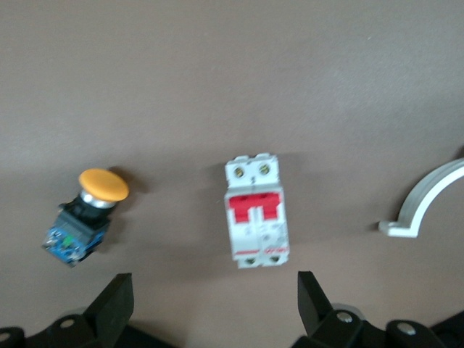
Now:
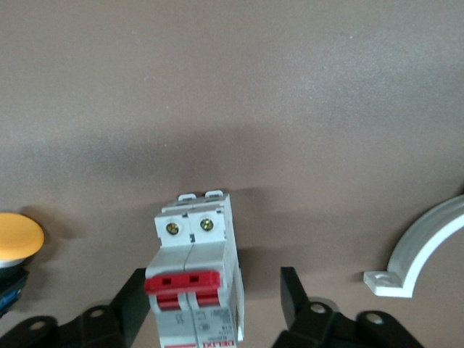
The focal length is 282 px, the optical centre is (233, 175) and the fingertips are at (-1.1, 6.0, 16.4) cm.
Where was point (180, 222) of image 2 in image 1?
[245, 167]
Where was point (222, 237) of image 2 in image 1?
[276, 179]
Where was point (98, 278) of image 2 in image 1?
[166, 226]
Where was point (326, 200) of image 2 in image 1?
[350, 163]
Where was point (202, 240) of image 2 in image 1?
[260, 181]
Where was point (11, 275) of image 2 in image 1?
[103, 216]
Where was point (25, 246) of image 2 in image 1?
[119, 192]
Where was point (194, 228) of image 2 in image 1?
[255, 172]
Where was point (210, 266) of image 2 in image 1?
[273, 190]
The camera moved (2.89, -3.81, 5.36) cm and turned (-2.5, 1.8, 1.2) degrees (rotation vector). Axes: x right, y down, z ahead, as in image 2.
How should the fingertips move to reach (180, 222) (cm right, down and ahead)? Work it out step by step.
In image 1: (245, 167)
Lens distortion: small
Corrected for the turn = (245, 167) rotated by (2.5, -1.8, -1.2) degrees = (236, 155)
Parallax in y = 155 - 222 = -67 px
Pixels from centre = 155 - 175 = -20 px
Depth = (focal length * move down - pixels from centre * move ahead) / parallax = (282 * (-3.81) - (-20) * 5.36) / (-67) = (-1074.42 - (-107.2)) / (-67) = -967.22 / (-67) = 14.4 cm
Right of the camera = (x - centre x) * depth / focal length = (180 - 233) * 14.4 / 282 = -2.7 cm
Down from the camera = (y - centre y) * depth / focal length = (222 - 175) * 14.4 / 282 = 2.4 cm
From the fingertips = (right, down, depth) - fingertips = (-2.7, 2.4, 14.4) - (-1.1, 6.0, 16.4) = (-1.6, -3.6, -2.0) cm
Between the fingers? no
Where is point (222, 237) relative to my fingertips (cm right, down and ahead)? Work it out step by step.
In image 1: (276, 179)
Lens distortion: small
Corrected for the turn = (276, 179) rotated by (2.5, -1.8, -1.2) degrees = (267, 166)
Parallax in y = 166 - 237 = -71 px
Pixels from centre = 166 - 175 = -9 px
Depth = (focal length * move down - pixels from centre * move ahead) / parallax = (282 * (-3.81) - (-9) * 5.36) / (-71) = (-1074.42 - (-48.24)) / (-71) = -1026.18 / (-71) = 14.5 cm
Right of the camera = (x - centre x) * depth / focal length = (222 - 233) * 14.5 / 282 = -0.6 cm
Down from the camera = (y - centre y) * depth / focal length = (237 - 175) * 14.5 / 282 = 3.2 cm
From the fingertips = (right, down, depth) - fingertips = (-0.6, 3.2, 14.5) - (-1.1, 6.0, 16.4) = (0.5, -2.8, -1.9) cm
Between the fingers? no
